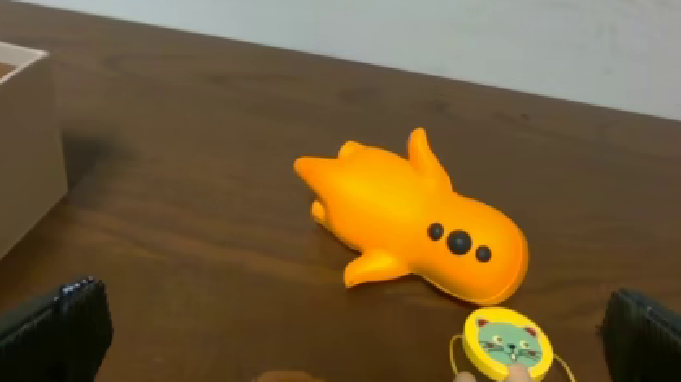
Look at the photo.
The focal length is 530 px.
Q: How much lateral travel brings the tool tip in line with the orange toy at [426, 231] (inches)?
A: Right by 1.7 inches
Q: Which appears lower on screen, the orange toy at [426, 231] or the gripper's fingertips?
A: The gripper's fingertips
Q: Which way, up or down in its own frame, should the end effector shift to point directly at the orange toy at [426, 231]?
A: Down
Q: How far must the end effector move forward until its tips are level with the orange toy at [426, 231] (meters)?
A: 0.180 meters
